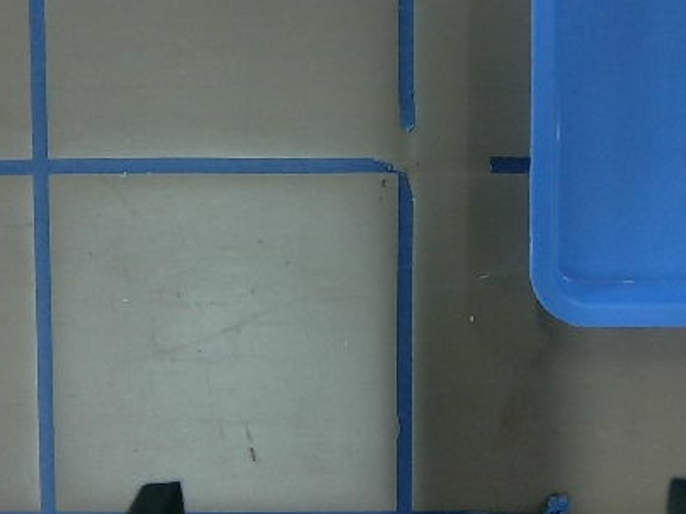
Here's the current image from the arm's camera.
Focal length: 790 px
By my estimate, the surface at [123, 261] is 526 millimeters from the camera.
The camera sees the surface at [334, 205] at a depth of 518 millimeters.
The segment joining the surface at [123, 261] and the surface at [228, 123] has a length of 115 millimeters.
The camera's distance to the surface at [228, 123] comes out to 513 millimeters.
